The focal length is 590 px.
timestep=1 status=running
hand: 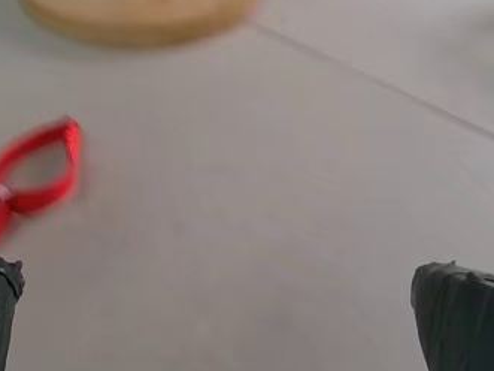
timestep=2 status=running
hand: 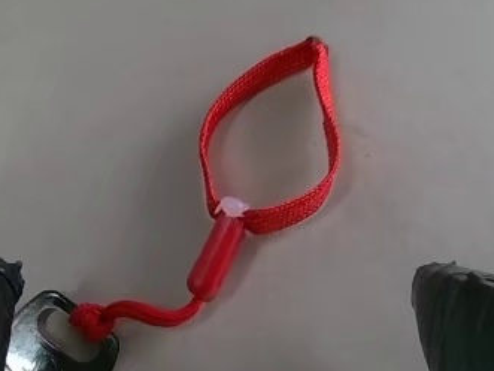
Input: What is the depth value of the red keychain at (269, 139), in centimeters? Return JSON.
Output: {"value_cm": 13.1}
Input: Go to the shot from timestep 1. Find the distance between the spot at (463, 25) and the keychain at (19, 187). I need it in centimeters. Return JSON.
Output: {"value_cm": 22.7}
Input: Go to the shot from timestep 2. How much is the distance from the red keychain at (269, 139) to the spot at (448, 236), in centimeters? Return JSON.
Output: {"value_cm": 4.1}
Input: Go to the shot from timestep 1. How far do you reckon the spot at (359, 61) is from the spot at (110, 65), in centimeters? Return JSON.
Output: {"value_cm": 10.9}
